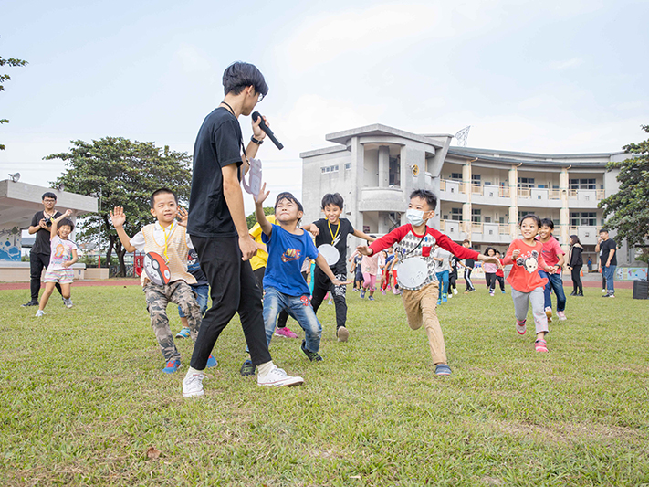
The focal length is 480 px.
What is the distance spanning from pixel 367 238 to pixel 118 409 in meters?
3.77

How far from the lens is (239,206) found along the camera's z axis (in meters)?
3.10

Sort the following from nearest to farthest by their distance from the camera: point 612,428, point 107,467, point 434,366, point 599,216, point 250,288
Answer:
point 107,467 → point 612,428 → point 250,288 → point 434,366 → point 599,216

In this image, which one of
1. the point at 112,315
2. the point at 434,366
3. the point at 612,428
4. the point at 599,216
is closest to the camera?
the point at 612,428

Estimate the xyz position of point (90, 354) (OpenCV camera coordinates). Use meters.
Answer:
(-2.16, 1.03, 4.42)

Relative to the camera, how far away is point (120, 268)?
1274 inches

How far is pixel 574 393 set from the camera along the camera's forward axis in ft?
10.7

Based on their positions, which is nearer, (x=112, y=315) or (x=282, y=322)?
(x=282, y=322)

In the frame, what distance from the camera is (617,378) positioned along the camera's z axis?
12.1 ft

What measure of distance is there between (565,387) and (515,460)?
4.92 ft

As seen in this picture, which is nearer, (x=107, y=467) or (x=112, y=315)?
(x=107, y=467)

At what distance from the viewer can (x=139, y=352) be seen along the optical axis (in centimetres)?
461

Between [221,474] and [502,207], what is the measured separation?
43206 mm

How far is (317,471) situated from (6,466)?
135 cm

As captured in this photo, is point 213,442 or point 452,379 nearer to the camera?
point 213,442

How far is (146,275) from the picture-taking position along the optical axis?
4.29 m

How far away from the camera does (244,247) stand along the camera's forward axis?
3079mm

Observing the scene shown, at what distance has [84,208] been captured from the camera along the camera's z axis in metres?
26.1

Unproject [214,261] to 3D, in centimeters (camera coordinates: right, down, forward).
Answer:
(-73, 12, 318)

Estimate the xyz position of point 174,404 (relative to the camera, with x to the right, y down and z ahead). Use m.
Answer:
(-0.93, 0.99, 2.96)

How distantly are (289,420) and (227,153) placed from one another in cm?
166

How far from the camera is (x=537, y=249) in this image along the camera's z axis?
5.91 meters

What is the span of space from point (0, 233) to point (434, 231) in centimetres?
2667
